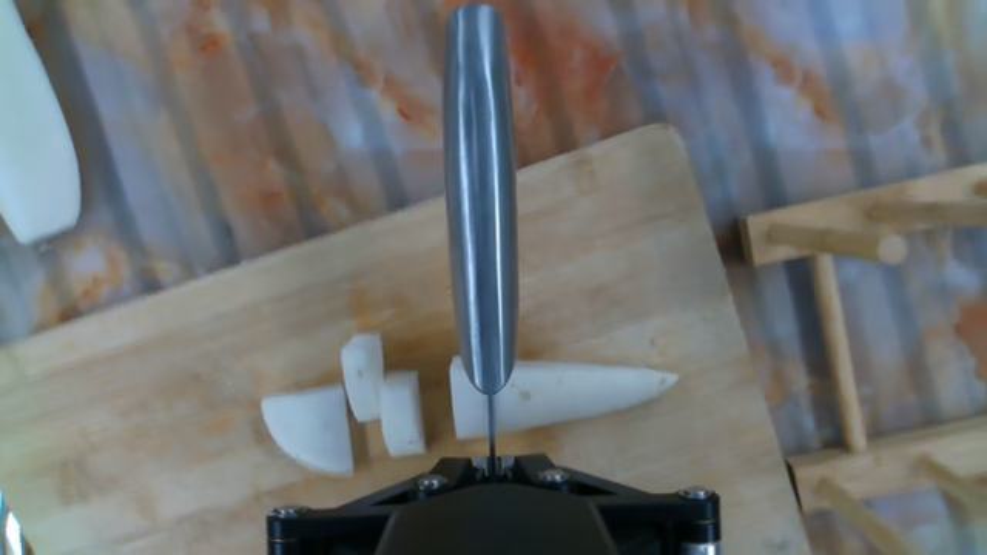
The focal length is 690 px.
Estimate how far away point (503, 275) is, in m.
0.17
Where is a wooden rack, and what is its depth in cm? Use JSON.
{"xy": [776, 238], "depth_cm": 29.4}
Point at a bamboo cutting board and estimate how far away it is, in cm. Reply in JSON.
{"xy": [145, 469], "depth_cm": 31.7}
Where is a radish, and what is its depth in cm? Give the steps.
Pixel: (306, 421)
Endpoints: (301, 392), (315, 469)
Size in the image = √((315 - 301)² + (469 - 392)²) = 78 px
Actual size ≈ 3.5 cm
Depth = focal length × actual size / size in the image = 690 × 3.5 / 78 = 31.0 cm
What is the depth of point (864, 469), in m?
0.31
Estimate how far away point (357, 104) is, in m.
0.31
